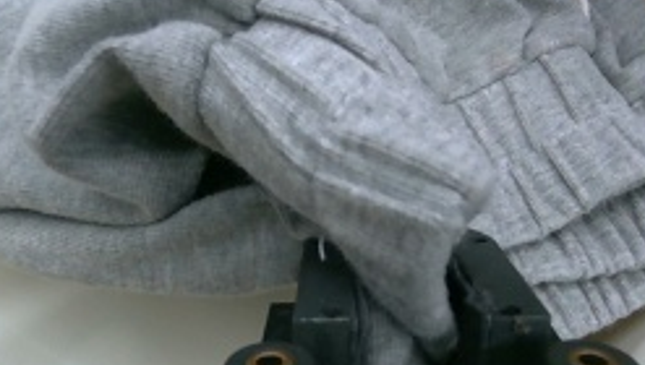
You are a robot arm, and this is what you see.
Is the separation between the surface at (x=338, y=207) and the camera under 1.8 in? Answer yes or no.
no

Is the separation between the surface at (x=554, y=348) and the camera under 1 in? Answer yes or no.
no

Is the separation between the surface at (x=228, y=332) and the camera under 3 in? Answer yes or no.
no

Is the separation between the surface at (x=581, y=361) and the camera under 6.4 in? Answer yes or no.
yes

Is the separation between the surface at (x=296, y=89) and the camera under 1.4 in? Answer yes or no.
no

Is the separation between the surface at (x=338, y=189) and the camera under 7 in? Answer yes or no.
yes

